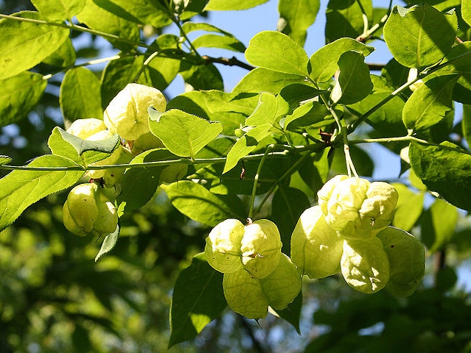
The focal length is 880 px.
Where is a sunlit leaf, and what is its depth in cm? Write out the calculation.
Pixel: (183, 132)
Edge pixels: (149, 125), (215, 137)
Size in the image = √((215 − 149)² + (137 − 125)²) = 67 px
Physical size ≈ 2.9 cm
Depth = focal length × physical size / size in the image = 880 × 2.9 / 67 = 38.1 cm
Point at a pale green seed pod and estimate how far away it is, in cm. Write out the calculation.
Pixel: (315, 245)
Edge pixels: (308, 208), (323, 277)
Size in the image = √((323 − 308)² + (277 − 208)²) = 71 px
Physical size ≈ 3.0 cm
Depth = focal length × physical size / size in the image = 880 × 3.0 / 71 = 37.2 cm
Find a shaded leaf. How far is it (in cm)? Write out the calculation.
Pixel: (195, 300)
Edge pixels: (176, 343), (204, 254)
Size in the image = √((204 − 176)² + (343 − 254)²) = 93 px
Physical size ≈ 4.8 cm
Depth = focal length × physical size / size in the image = 880 × 4.8 / 93 = 45.4 cm
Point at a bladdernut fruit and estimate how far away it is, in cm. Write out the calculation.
Pixel: (357, 206)
Edge pixels: (318, 201), (393, 209)
Size in the image = √((393 − 318)² + (209 − 201)²) = 75 px
Physical size ≈ 3.0 cm
Depth = focal length × physical size / size in the image = 880 × 3.0 / 75 = 35.2 cm
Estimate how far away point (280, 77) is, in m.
0.42
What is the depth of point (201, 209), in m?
0.45
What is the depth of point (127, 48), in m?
0.50
